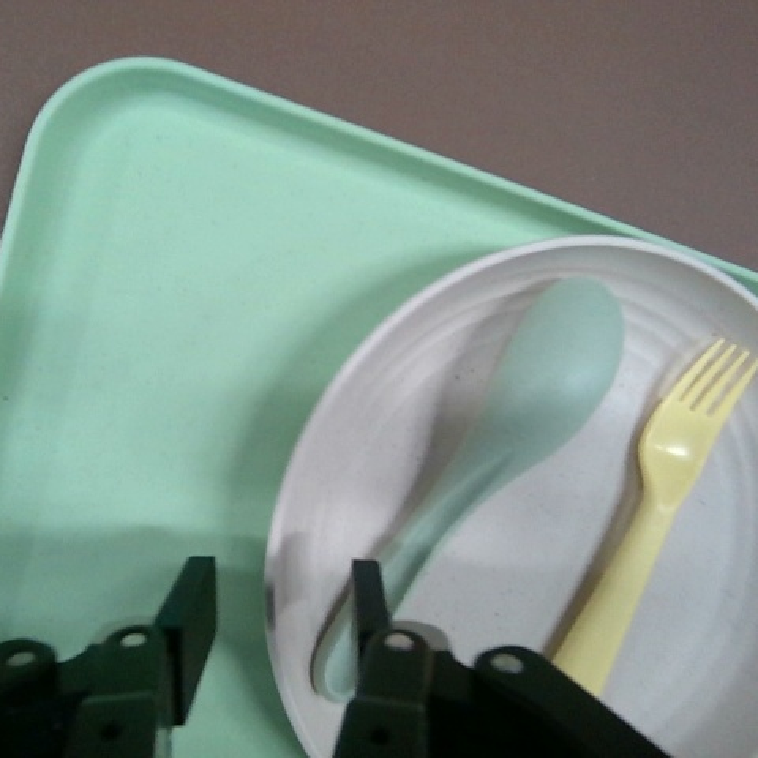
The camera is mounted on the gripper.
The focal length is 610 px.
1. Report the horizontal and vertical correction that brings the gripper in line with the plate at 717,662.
15.0 cm to the right / 3.9 cm down
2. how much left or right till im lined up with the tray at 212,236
2.1 cm to the left
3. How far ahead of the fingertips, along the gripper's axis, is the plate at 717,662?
Approximately 4.6 cm
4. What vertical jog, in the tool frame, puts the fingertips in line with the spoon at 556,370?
6.5 cm up
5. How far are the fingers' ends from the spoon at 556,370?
Approximately 10.5 cm
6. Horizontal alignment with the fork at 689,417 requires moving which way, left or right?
Right
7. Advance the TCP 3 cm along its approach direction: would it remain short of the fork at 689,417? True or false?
True
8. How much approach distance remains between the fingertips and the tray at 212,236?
Approximately 2.3 cm
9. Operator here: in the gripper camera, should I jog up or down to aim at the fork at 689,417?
Up
